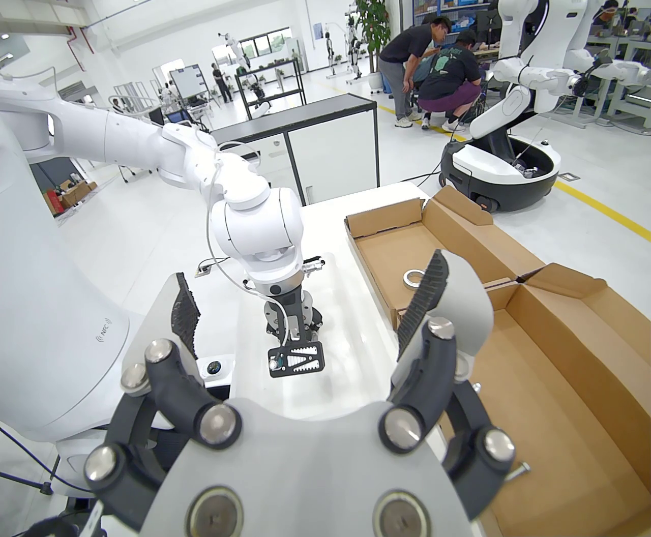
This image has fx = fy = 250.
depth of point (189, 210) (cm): 267
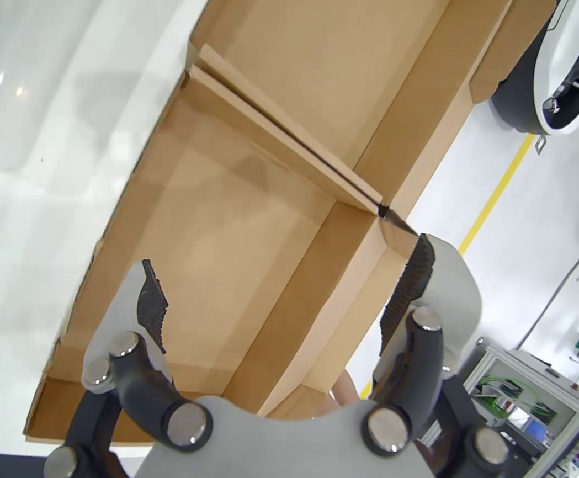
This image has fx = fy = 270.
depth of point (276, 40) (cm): 24
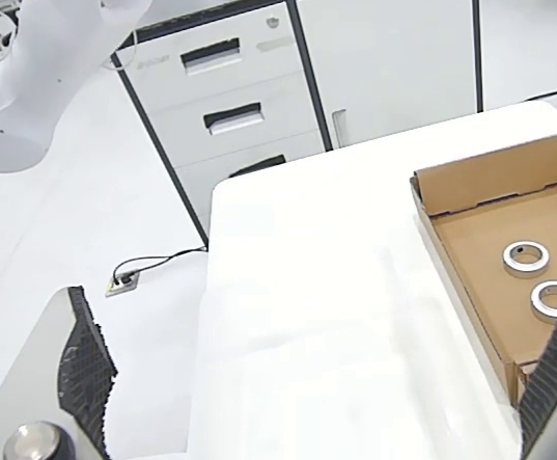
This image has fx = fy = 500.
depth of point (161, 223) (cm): 211
